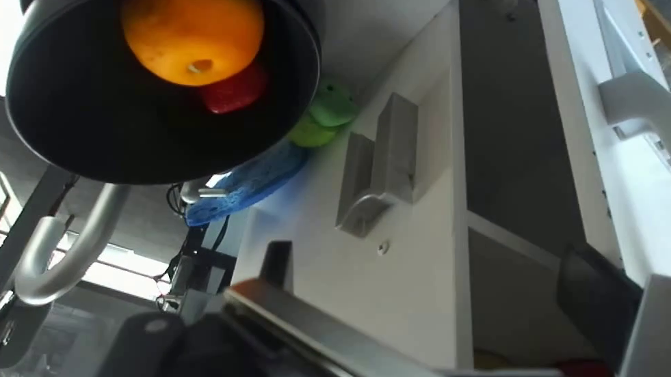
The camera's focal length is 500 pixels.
How far is point (x=39, y=11) from me, looking through this camera?
Roughly 230 mm.
Point (x=143, y=29) closer than 600 mm to the lens? (yes/no)
Yes.
Along the viewing direction, how far away is the grey faucet at (x=64, y=270)?
Roughly 342 mm.
How far does point (x=296, y=282) lie from the point of view of this shot?
Roughly 338 mm.
From point (x=143, y=29), how far is the grey faucet at (x=64, y=270)?
Roughly 179 mm.
Report the depth value at point (x=476, y=186).
Roughly 568 mm.
